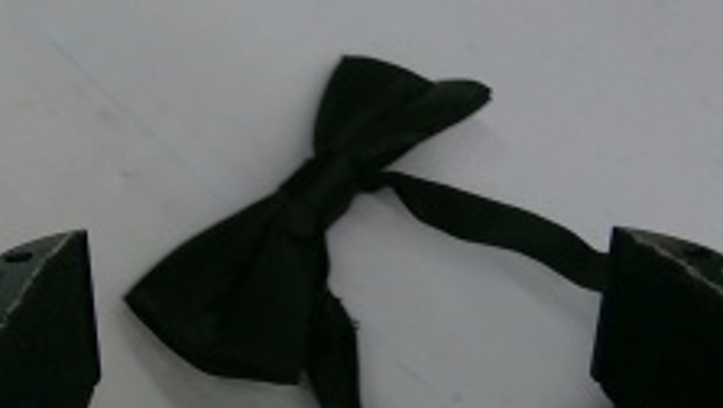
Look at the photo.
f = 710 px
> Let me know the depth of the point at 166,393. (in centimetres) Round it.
16cm
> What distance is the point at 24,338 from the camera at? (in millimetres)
74mm
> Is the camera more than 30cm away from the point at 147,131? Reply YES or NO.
NO
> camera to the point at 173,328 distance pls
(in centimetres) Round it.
16cm
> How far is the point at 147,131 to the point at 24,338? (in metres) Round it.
0.12m
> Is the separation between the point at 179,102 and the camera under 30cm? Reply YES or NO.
YES
